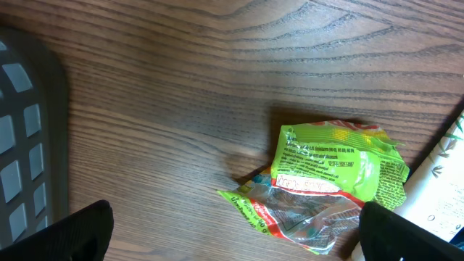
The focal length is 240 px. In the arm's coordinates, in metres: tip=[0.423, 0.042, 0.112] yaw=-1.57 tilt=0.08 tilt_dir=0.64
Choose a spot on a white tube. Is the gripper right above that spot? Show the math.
White tube: at (432, 207)
Where the gripper would land: (238, 118)
Offset right in the image ≈ 0.170 m
Offset up in the image ≈ -0.068 m
Image right, in the arm's axes = (cos(yaw), sin(yaw)) = (cos(-1.57), sin(-1.57)) = (0.001, -1.000)
Image up, in the arm's axes = (-sin(yaw), cos(yaw)) = (1.000, 0.001)
Move = offset right · image right + offset up · image up = 0.170 · (0.001, -1.000) + (-0.068) · (1.000, 0.001) = (-0.068, -0.170) m
Goal = tip + move = (0.423, 0.042) + (-0.068, -0.170) = (0.355, -0.128) m
Length of the move = √((-0.068)² + (-0.170)²) = 0.183 m
Lined up (within 0.02 m)? 0.183 ≥ 0.02, so no
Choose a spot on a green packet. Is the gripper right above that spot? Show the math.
Green packet: at (337, 159)
Where the gripper would land: (238, 118)
Offset right in the image ≈ 0.068 m
Offset up in the image ≈ -0.009 m
Image right, in the arm's axes = (cos(yaw), sin(yaw)) = (cos(-1.57), sin(-1.57)) = (0.001, -1.000)
Image up, in the arm's axes = (-sin(yaw), cos(yaw)) = (1.000, 0.001)
Move = offset right · image right + offset up · image up = 0.068 · (0.001, -1.000) + (-0.009) · (1.000, 0.001) = (-0.009, -0.068) m
Goal = tip + move = (0.423, 0.042) + (-0.009, -0.068) = (0.414, -0.026) m
Length of the move = √((-0.009)² + (-0.068)²) = 0.069 m
Lined up (within 0.02 m)? 0.069 ≥ 0.02, so no
